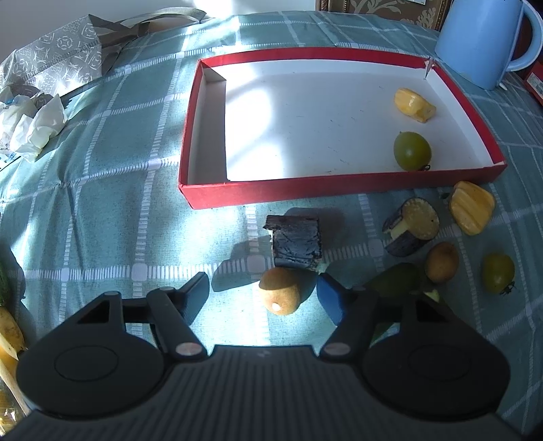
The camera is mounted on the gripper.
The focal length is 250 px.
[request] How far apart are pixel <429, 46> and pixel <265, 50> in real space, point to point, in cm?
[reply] 37.5
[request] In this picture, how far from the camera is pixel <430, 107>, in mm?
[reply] 212
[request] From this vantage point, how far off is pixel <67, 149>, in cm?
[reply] 24.4
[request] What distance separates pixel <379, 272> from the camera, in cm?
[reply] 16.8
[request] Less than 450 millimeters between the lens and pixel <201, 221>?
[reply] Yes
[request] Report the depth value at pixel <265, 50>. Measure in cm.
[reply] 24.9
